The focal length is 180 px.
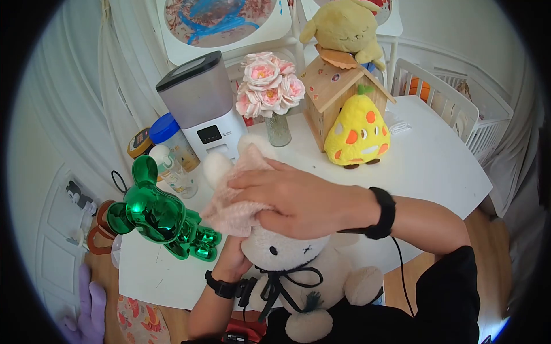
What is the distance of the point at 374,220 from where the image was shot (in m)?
0.168

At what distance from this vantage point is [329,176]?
0.454 metres

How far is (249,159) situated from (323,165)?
0.910 ft

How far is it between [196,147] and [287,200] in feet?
1.360

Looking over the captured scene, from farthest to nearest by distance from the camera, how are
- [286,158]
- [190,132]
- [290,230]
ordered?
[286,158], [190,132], [290,230]

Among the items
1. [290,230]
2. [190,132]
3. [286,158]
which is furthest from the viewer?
[286,158]

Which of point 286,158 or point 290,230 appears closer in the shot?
point 290,230

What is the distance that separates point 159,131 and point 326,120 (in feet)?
1.562

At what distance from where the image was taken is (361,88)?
0.346 meters

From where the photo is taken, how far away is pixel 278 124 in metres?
0.513

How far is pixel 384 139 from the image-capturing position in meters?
0.405

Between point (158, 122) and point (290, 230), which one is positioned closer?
point (290, 230)

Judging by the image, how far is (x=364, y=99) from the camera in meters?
0.349

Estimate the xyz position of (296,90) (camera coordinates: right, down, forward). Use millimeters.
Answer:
(51, -206, 414)

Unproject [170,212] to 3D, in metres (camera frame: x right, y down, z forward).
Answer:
(-0.183, 0.071, 0.265)

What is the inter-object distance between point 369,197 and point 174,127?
511 mm

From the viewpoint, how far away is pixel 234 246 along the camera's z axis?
0.252 metres

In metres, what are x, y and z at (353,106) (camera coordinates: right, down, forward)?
(0.179, -0.151, 0.364)

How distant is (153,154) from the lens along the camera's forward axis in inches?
14.42

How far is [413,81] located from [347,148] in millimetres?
762

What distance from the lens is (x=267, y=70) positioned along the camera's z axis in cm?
36.5

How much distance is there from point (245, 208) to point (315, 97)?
0.352 meters
